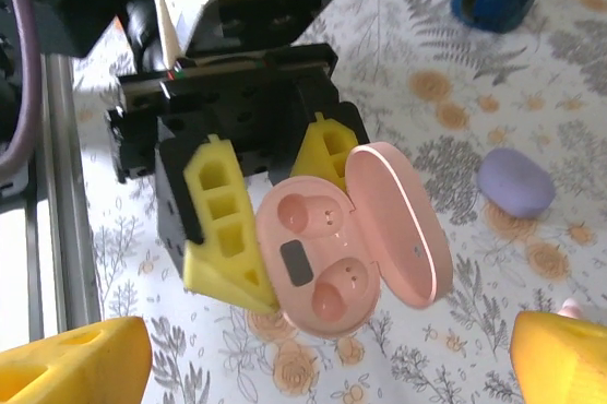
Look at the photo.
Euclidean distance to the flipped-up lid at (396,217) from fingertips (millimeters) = 65
